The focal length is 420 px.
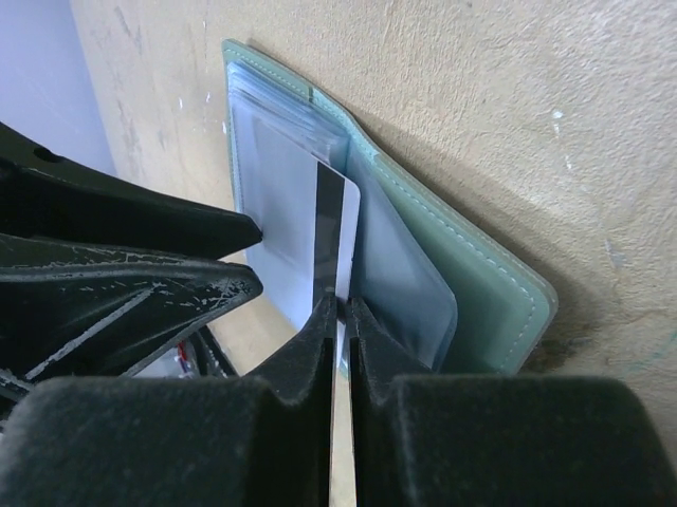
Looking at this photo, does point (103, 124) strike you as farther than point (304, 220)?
Yes

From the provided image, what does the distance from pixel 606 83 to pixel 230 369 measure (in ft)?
1.234

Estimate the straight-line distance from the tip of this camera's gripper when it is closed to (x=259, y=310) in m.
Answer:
0.124

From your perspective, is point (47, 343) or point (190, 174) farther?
point (190, 174)

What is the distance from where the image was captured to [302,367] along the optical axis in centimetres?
8.4

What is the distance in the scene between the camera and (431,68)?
9.7cm

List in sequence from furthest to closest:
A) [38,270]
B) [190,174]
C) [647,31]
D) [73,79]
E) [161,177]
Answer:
1. [73,79]
2. [161,177]
3. [190,174]
4. [38,270]
5. [647,31]

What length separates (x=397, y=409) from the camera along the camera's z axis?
39mm

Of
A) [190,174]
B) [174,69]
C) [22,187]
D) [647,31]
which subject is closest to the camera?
[647,31]

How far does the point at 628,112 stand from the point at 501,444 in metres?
0.063

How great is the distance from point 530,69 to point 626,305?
48mm

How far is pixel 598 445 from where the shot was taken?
3.1cm

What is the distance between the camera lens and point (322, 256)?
0.147 meters

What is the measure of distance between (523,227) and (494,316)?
2.2 cm

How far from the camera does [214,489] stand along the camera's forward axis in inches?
1.17

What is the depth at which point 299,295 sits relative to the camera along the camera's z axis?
17.1 cm

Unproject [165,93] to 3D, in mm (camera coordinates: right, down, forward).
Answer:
(-125, -115, 286)

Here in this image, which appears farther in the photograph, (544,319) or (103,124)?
(103,124)

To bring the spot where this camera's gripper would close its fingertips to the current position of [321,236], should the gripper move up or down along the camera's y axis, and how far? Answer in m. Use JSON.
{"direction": "up", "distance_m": 0.024}

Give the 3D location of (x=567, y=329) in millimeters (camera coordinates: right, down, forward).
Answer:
(48, 15, 89)

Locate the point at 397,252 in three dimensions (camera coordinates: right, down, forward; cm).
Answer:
(1.5, -0.2, 11.9)

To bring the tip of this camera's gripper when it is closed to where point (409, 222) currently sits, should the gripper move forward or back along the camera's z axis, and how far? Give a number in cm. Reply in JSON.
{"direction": "back", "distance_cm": 3.9}

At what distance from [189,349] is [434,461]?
49.6 cm

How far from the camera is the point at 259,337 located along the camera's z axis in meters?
0.279

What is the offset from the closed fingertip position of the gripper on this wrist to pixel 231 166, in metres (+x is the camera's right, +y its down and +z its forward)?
(-0.048, -0.056, 0.030)

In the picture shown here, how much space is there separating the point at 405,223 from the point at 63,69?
25.53 inches

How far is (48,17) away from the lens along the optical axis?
52.4 cm
